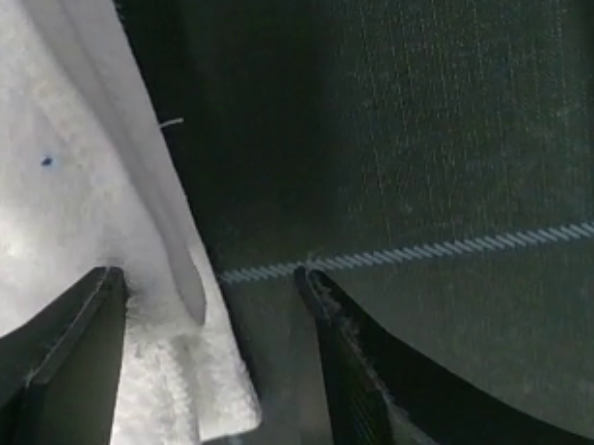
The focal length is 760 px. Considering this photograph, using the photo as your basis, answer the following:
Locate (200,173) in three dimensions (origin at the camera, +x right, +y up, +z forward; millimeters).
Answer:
(-20, 10, 157)

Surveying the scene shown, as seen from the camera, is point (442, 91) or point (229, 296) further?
point (229, 296)

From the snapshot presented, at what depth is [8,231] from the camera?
0.144m

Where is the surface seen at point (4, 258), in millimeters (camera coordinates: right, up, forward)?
(-59, -7, 147)

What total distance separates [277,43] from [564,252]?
2.81 inches

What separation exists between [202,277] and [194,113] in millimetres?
35

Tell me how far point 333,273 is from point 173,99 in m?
0.050

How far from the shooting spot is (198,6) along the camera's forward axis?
14.3 cm

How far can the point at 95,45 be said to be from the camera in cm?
14.0

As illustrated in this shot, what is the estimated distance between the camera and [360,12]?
0.142 m

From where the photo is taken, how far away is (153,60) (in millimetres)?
148

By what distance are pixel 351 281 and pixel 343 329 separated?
0.169 ft

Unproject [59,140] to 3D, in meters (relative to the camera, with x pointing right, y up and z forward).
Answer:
(-0.045, 0.015, 0.138)

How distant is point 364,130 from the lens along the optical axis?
0.496 feet

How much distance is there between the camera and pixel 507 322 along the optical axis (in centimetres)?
16.7

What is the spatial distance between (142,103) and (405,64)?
0.167 feet

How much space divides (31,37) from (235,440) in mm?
107

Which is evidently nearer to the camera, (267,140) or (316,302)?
(316,302)

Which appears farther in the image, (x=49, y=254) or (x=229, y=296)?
(x=229, y=296)

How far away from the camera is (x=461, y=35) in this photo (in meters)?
0.142

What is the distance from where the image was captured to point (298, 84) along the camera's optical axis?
0.485 feet
